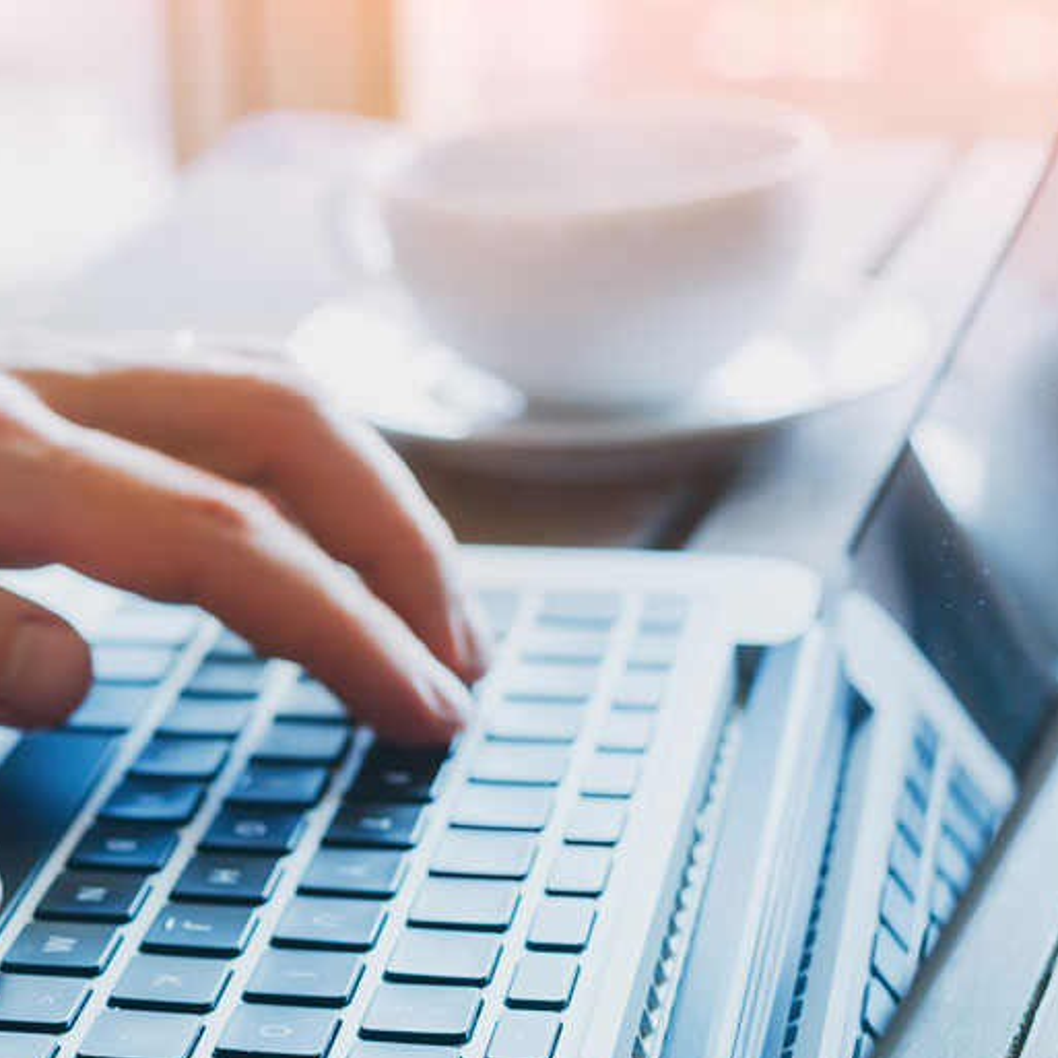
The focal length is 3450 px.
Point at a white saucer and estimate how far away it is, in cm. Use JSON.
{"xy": [607, 446], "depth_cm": 74.3}
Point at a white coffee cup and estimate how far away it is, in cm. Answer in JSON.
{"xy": [603, 238], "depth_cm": 73.4}
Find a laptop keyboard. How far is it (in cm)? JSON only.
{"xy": [229, 1009], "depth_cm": 52.4}
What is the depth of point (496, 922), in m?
0.54
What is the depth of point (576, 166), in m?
0.83
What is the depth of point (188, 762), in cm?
61.3
